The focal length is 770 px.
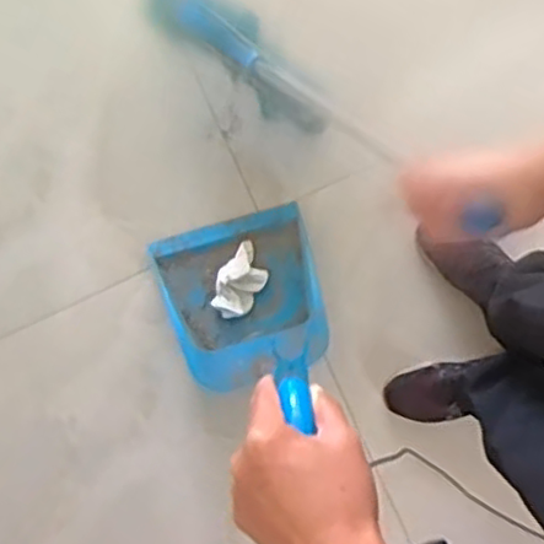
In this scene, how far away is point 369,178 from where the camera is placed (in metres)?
1.235

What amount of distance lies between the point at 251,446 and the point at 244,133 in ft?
2.830

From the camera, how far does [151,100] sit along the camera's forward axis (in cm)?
119.4

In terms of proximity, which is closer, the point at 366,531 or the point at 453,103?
the point at 366,531

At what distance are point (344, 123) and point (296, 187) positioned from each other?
0.414 feet

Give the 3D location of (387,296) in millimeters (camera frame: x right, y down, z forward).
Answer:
(183, 39, 1229)

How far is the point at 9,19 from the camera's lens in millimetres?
1149

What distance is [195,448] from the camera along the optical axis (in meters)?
1.195

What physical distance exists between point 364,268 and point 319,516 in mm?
860

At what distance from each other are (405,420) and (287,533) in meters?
0.821

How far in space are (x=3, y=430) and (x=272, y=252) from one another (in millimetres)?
504

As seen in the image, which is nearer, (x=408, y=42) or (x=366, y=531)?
(x=366, y=531)

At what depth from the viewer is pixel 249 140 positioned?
1.219 meters

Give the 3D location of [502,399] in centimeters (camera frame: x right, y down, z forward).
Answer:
(30.6, 17.0, 103.1)

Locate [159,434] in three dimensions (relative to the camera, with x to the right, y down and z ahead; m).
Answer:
(-0.177, 0.254, 1.193)

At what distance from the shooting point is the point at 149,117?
1.196m

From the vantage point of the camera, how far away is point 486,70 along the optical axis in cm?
125.0

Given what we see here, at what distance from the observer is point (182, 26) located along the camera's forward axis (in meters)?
1.056

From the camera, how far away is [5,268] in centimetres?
117.8

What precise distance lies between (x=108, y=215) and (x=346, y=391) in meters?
0.464
